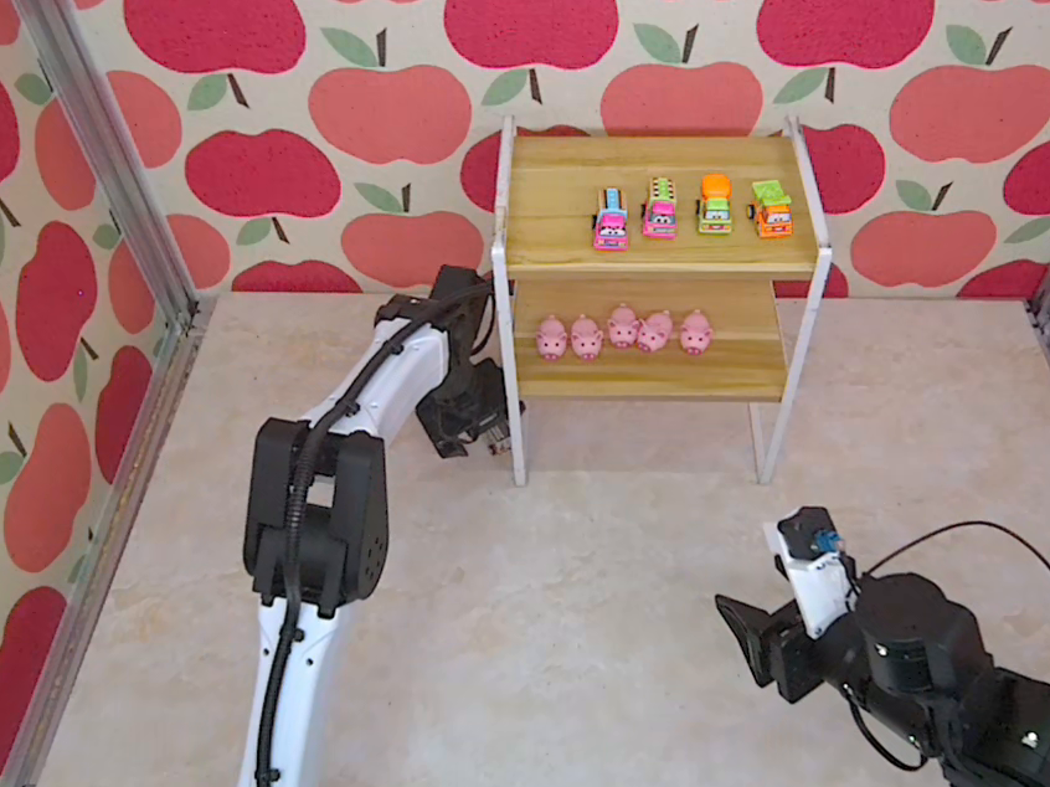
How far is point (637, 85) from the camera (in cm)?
103.3
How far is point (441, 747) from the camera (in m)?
0.860
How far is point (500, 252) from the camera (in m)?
0.783
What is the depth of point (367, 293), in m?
1.257
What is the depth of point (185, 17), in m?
0.964
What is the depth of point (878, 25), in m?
0.985
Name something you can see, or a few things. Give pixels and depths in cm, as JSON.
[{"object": "multicolour toy car", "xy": [771, 209], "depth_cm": 80.8}]
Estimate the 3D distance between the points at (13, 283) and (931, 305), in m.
1.094
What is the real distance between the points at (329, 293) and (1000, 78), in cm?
88.2
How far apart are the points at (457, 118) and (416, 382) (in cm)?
42.2
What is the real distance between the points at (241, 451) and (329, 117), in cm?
40.8
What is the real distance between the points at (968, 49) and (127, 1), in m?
0.905
